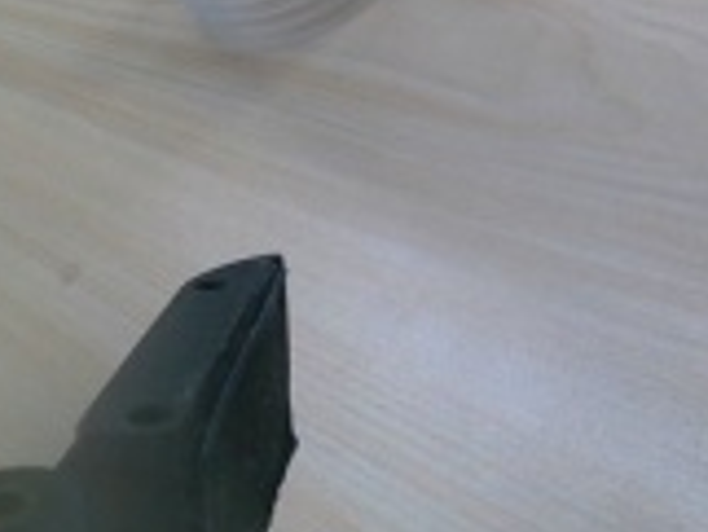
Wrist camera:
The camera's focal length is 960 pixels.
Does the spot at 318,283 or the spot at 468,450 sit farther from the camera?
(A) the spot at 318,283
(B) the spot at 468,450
A
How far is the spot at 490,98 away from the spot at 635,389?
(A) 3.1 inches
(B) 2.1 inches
A
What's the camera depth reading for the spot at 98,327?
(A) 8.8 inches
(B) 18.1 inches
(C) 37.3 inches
A
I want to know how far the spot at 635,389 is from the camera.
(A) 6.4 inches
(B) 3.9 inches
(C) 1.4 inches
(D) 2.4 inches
A
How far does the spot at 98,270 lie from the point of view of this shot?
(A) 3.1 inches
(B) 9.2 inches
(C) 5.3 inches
B
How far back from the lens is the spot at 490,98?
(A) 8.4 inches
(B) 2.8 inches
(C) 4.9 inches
A
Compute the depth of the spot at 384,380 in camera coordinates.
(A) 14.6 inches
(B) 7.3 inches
B
